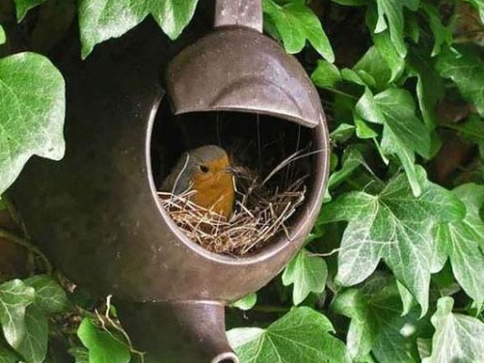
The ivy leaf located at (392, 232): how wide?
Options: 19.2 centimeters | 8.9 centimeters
8.9 centimeters
